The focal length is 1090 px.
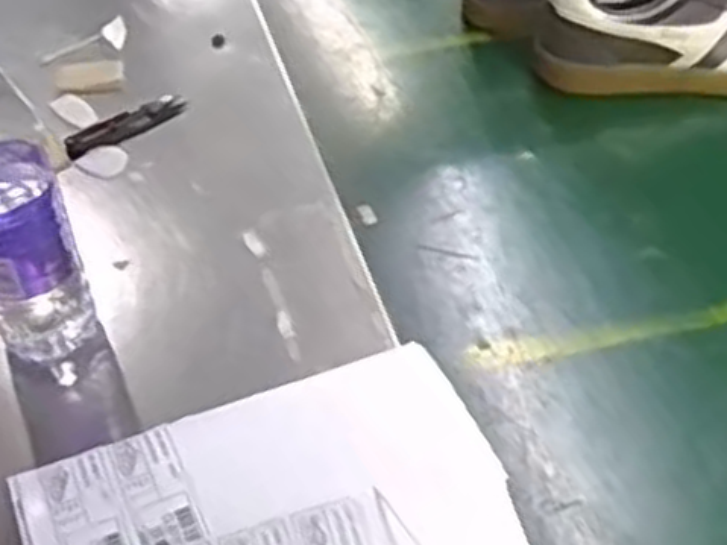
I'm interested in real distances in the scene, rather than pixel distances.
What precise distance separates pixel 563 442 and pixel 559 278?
134 millimetres

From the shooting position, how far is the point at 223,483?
64.2 cm

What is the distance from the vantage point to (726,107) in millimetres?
920

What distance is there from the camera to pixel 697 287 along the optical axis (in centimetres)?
76.7

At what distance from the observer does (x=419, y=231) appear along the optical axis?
786 millimetres

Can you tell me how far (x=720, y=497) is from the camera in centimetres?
64.9

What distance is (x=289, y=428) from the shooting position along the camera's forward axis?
66.0 cm

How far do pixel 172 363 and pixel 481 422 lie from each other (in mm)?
196

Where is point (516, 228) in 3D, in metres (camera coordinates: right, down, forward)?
(0.110, -0.032, 0.793)

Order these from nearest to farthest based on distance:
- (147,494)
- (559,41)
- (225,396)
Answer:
(147,494), (225,396), (559,41)

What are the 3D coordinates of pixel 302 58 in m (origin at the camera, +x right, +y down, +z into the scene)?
(-0.053, -0.186, 0.950)

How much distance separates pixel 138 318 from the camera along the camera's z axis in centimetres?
70.6

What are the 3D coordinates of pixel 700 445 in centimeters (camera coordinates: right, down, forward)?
(20.3, 10.4, 67.1)

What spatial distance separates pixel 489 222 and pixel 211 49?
11.55 inches

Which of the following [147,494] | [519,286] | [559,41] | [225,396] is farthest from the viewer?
[559,41]

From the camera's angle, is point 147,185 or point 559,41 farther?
point 559,41

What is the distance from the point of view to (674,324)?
0.739 m

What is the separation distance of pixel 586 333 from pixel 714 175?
0.688ft

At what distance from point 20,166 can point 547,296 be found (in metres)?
0.358

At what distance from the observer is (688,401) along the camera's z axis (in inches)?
27.26

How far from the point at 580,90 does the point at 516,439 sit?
367 millimetres

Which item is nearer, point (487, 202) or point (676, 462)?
point (676, 462)
